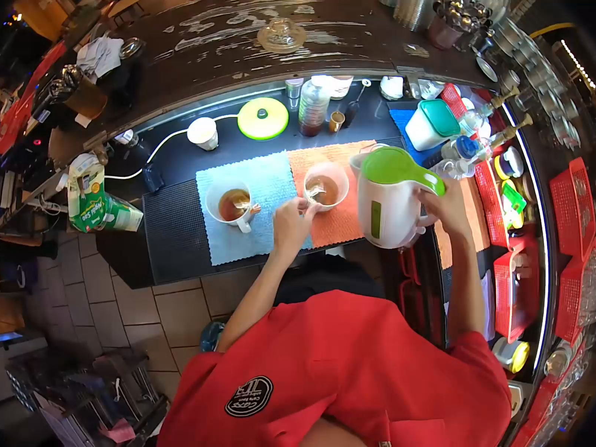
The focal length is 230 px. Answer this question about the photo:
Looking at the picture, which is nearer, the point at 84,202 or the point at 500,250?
the point at 84,202

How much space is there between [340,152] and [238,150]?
0.312 metres

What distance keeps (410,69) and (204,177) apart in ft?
2.048

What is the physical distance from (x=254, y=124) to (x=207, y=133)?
15.2cm

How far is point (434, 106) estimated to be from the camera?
1.837ft

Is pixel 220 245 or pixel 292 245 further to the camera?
pixel 220 245

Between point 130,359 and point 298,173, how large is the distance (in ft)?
6.648

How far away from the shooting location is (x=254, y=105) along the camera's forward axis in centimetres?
66.0

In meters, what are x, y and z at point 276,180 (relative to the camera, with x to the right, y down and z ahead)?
(-0.061, -0.123, 0.648)

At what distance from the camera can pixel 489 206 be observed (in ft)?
2.132

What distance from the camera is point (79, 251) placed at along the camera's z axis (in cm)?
139.8

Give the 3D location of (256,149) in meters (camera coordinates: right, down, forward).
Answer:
(-0.124, -0.229, 0.670)

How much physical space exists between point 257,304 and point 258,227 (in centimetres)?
26.4

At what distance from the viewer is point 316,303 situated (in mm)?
369

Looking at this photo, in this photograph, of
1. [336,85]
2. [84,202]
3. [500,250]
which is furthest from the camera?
[500,250]

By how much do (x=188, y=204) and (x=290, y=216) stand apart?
13.95 inches

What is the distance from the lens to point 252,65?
34.6 cm

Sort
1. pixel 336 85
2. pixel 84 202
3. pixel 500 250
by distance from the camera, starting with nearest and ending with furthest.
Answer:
pixel 84 202 < pixel 336 85 < pixel 500 250

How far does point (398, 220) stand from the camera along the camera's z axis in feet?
1.371

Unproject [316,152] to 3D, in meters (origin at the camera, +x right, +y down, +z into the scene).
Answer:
(0.058, -0.214, 0.666)

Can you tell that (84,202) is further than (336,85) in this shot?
No

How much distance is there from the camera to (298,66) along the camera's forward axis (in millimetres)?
353

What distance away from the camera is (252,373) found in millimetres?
243
